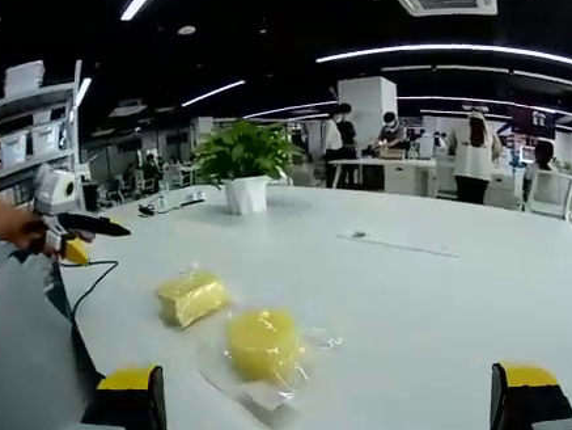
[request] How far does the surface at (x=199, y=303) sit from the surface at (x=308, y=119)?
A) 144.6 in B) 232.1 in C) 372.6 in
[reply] B
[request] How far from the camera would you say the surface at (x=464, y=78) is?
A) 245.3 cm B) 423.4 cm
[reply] B
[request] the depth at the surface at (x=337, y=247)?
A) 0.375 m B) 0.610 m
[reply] B
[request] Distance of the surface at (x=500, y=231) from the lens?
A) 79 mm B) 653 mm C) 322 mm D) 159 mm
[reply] B
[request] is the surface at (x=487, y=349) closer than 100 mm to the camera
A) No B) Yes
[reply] A
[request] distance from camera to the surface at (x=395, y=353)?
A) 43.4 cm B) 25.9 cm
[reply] B
